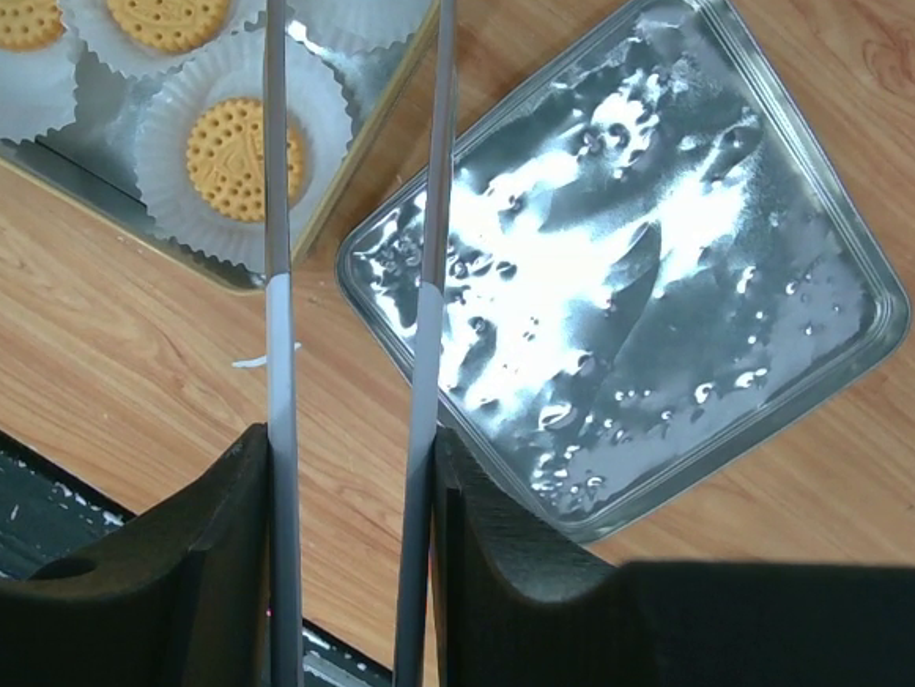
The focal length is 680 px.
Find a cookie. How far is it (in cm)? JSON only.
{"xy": [30, 19], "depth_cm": 25.7}
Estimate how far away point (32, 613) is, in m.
0.044
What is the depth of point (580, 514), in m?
0.327
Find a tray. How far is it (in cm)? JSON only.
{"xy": [676, 295], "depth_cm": 29.6}
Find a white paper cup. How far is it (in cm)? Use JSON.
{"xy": [8, 87], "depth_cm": 25.8}
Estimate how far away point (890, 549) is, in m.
0.328
